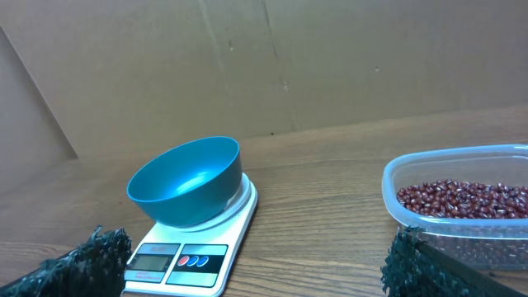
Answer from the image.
Hey, if I nudge the gripper 9 centimeters forward, are the fingertips going to end up past the blue bowl near <173, 202>?
(A) Yes (B) No
=> (B)
Horizontally, does moving the gripper right lead toward the white scale near <182, 259>?
(A) No (B) Yes
=> (A)
What camera-frame translation would place the white scale near <182, 259> exactly where the blue bowl near <173, 202> is (left/right, up/down, forward/back)?
(A) left by 0.4 centimeters, then up by 7.6 centimeters, then back by 2.1 centimeters (B) left by 0.4 centimeters, then down by 7.6 centimeters, then back by 2.1 centimeters
=> (A)
